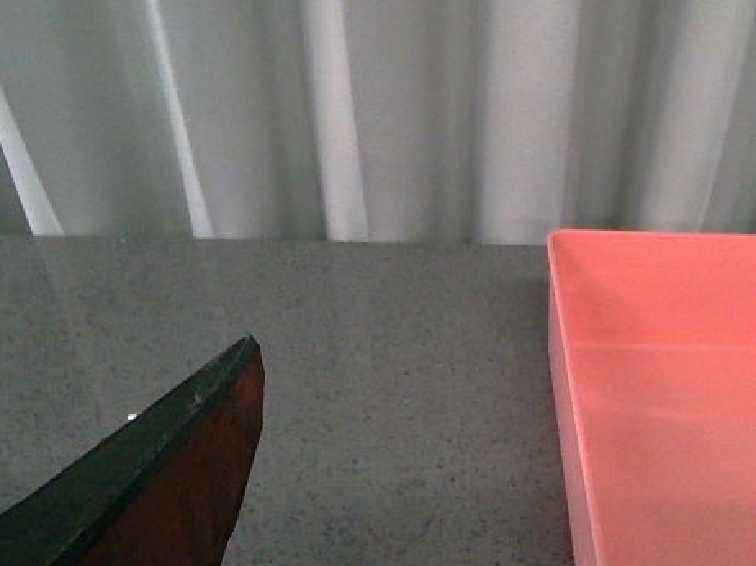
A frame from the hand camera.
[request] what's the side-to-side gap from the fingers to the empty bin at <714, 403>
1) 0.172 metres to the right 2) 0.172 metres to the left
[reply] 1)
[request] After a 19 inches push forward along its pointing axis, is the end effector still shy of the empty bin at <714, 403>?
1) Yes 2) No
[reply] 2)
